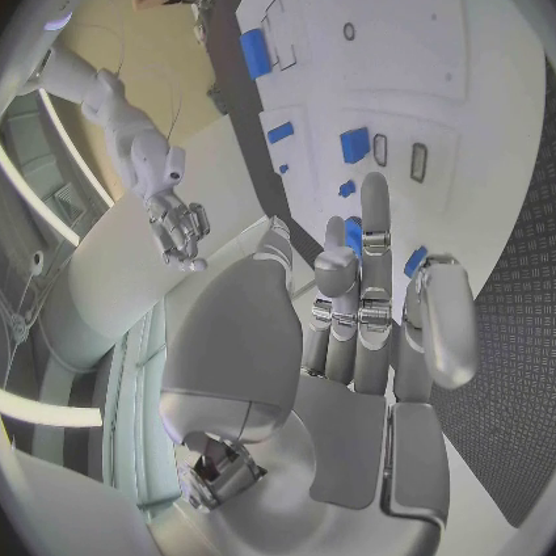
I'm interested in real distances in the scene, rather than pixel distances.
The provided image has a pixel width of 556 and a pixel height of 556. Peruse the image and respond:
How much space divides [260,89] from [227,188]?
1.32 metres

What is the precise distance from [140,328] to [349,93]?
2.45 metres

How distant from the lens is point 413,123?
8.1 cm

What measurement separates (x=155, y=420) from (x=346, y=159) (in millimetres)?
1983

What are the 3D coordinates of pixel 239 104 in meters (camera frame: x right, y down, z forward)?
(-0.107, -0.358, 0.373)

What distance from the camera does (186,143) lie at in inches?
48.32

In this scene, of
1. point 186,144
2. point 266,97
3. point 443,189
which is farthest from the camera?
point 186,144

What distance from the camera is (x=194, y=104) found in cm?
166.1

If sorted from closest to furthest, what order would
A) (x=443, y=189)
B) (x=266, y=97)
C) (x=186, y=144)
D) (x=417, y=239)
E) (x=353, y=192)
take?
(x=443, y=189) → (x=417, y=239) → (x=353, y=192) → (x=266, y=97) → (x=186, y=144)

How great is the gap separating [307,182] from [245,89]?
239mm

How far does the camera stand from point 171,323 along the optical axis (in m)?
1.33

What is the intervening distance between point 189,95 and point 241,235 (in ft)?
5.64

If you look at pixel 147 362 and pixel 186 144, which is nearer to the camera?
pixel 186 144

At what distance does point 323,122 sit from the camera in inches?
6.63

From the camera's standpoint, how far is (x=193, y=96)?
1671 millimetres

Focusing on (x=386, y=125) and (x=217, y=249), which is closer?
(x=386, y=125)

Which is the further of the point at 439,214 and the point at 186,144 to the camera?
the point at 186,144

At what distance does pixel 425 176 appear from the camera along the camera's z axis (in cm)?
9.3

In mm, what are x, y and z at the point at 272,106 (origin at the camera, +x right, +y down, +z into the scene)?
(-14, -231, 248)

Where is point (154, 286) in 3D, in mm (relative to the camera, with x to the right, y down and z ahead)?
(-1071, 62, 1340)

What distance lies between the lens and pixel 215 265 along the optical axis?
1516 millimetres

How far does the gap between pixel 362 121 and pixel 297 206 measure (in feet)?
0.86

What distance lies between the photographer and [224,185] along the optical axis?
56.97 inches
